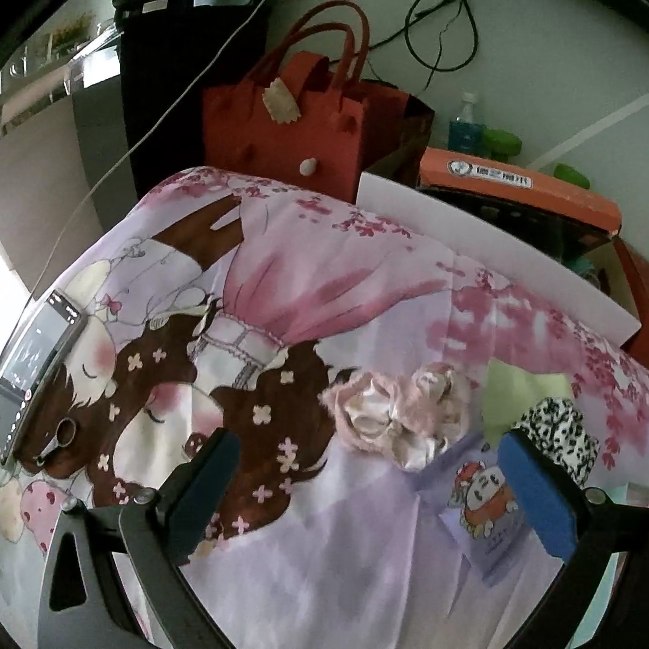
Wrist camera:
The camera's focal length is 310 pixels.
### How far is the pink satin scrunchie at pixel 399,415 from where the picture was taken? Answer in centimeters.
16.5 cm

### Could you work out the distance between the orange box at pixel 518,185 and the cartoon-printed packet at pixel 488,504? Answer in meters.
0.291 m

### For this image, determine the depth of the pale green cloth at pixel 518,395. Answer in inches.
8.8 in

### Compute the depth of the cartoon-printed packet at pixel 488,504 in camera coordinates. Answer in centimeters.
14.6 cm

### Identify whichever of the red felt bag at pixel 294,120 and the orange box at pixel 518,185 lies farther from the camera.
The red felt bag

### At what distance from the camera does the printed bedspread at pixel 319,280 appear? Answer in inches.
10.0 in

